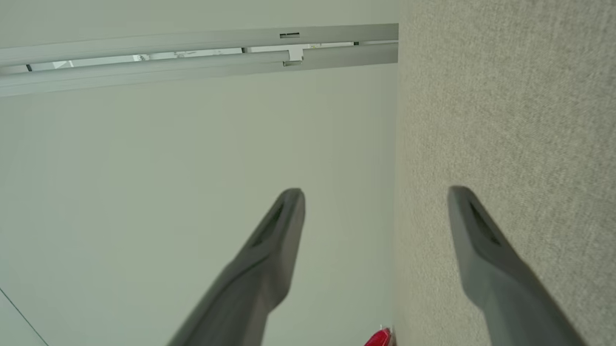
Can you measure the point at (12, 163) to the point at (199, 319)? Report lengths in metres. Roughly is fine.
0.90

In this picture, how far from the camera is the point at (517, 151)? Report lengths in metres. Roughly is fine.
0.17

Seen from the camera, which is farther off, the point at (199, 319) or the point at (430, 184)?
point at (430, 184)

Q: distance between the point at (100, 230) and the point at (430, 184)? Report lengths in metres. Roughly is fine.
0.81

Need depth of the point at (559, 342) from the camera. Report lengths in metres. Roughly is fine.
0.06

Where along the depth axis is the point at (100, 230), counting from the camera? Report lengths in metres. Roughly is fine.
0.88

So how far away from us is the point at (305, 12) in this picture? Report lengths in metres. Roughly is fine.
0.65

In this picture, how far from the camera is the point at (12, 163)? Report lengths in metres. Roughly is fine.
0.78

